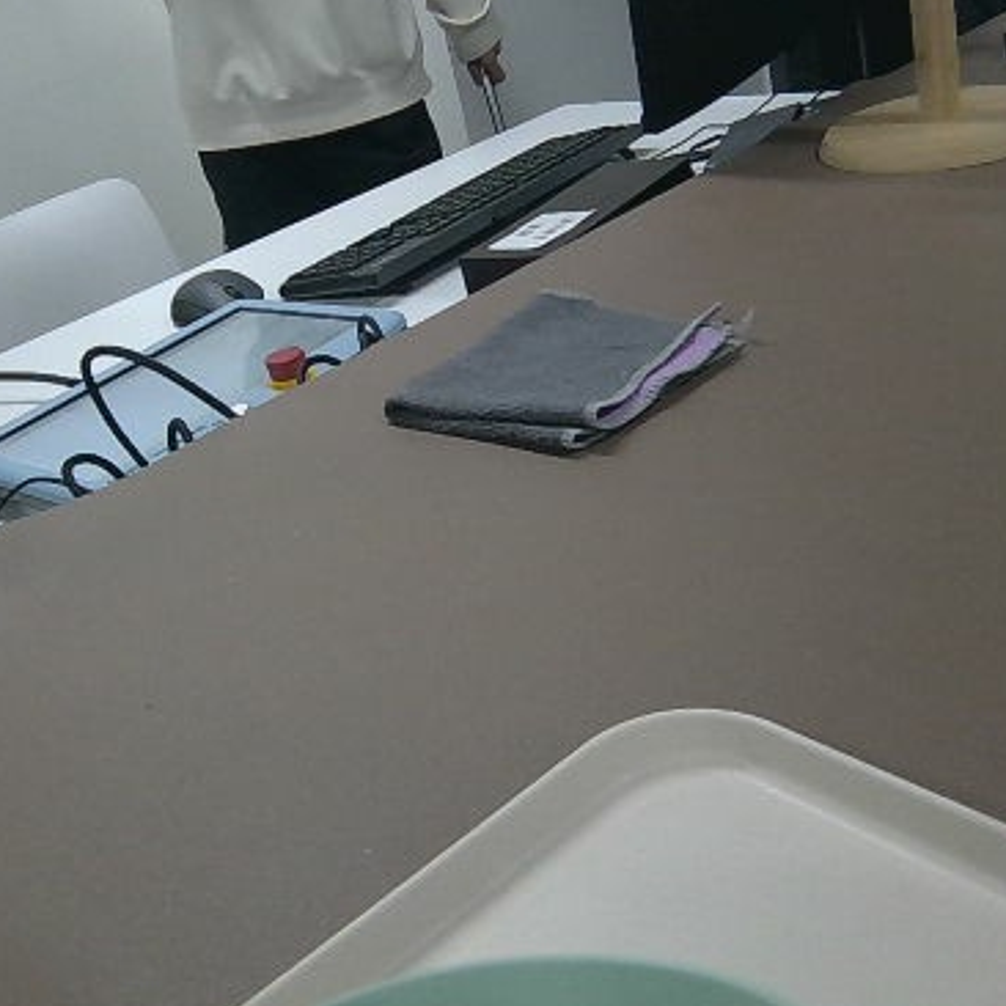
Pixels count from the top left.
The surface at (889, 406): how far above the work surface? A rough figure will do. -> 0 inches.
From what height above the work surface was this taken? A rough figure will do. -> 9 inches.
